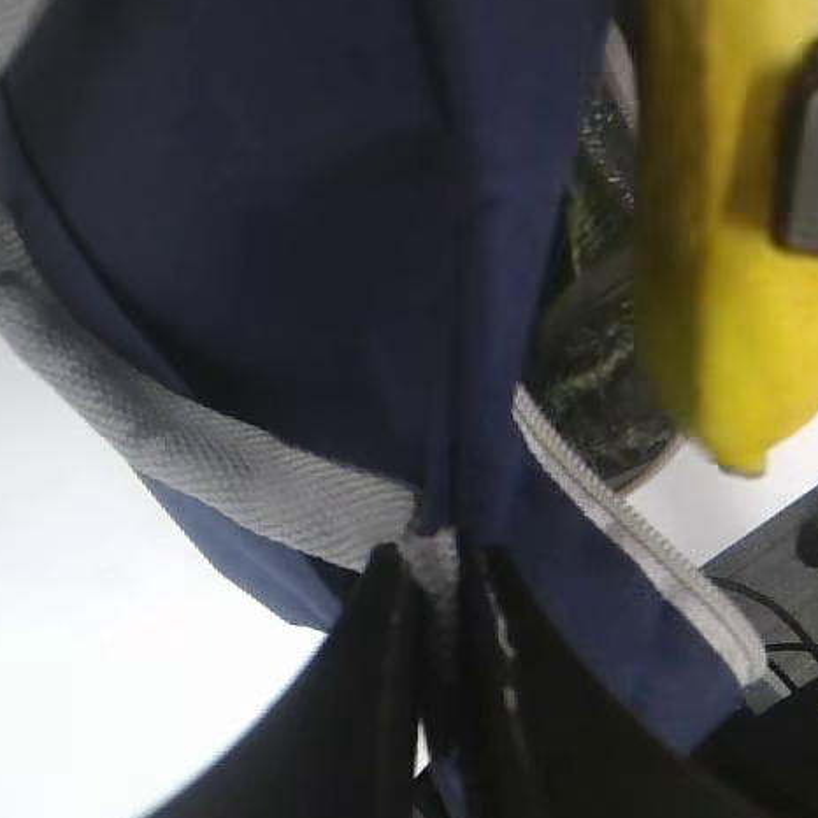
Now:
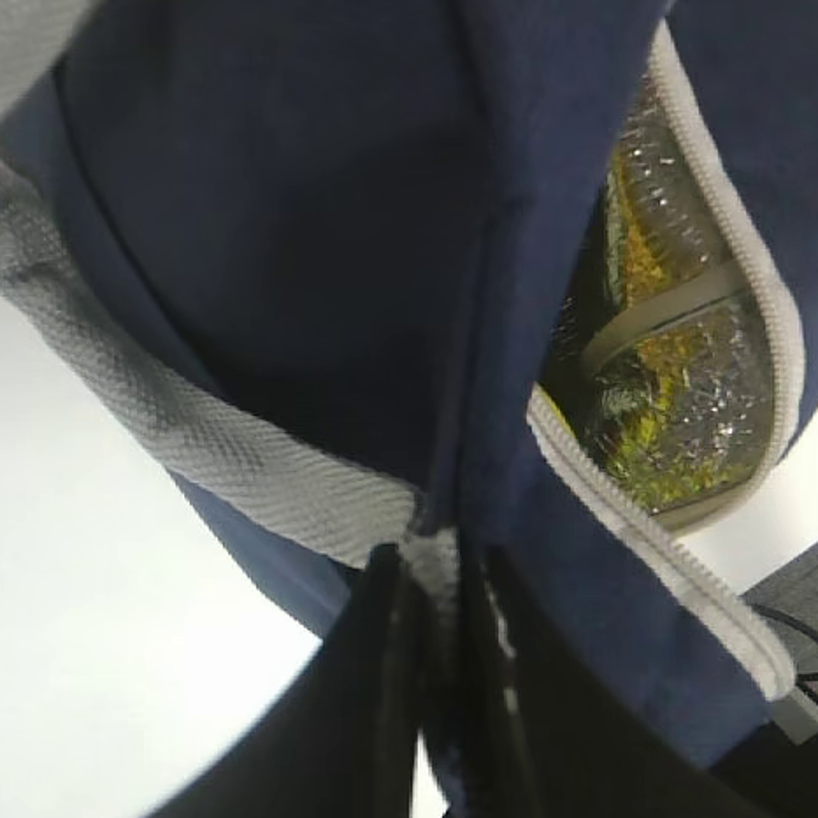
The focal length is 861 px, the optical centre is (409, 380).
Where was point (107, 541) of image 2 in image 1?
[54, 525]
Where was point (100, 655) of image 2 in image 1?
[50, 641]
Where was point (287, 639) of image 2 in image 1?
[243, 622]
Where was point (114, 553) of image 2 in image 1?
[62, 538]
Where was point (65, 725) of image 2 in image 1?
[15, 713]
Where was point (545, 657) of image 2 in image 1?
on the gripper
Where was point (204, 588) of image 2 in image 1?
[156, 572]
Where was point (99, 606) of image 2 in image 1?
[47, 592]
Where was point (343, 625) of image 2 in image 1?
on the gripper
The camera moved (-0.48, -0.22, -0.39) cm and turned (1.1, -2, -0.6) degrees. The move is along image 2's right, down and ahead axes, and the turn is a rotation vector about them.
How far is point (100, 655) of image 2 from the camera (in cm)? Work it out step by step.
Match in image 1: (50, 641)
Lens distortion: small
Corrected for the turn = (50, 641) rotated by (-1.1, 2, 0.6) degrees = (80, 652)
Shift in x = 80 − 100 = -20 px
Pixels from centre = 80 − 409 = -329 px
Depth = (focal length × move right − pixels from centre × move ahead) / shift = (861 × (-0.48) − (-329) × (-0.39)) / (-20) = (-413.28 − 128.31) / (-20) = -541.59 / (-20) = 27.1 cm
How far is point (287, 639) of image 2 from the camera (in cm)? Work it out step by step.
Match in image 1: (243, 622)
Lens distortion: small
Corrected for the turn = (243, 622) rotated by (-1.1, 2, 0.6) degrees = (271, 637)
Shift in x = 271 − 287 = -16 px
Pixels from centre = 271 − 409 = -138 px
Depth = (focal length × move right − pixels from centre × move ahead) / shift = (861 × (-0.48) − (-138) × (-0.39)) / (-16) = (-413.28 − 53.82) / (-16) = -467.1 / (-16) = 29.2 cm
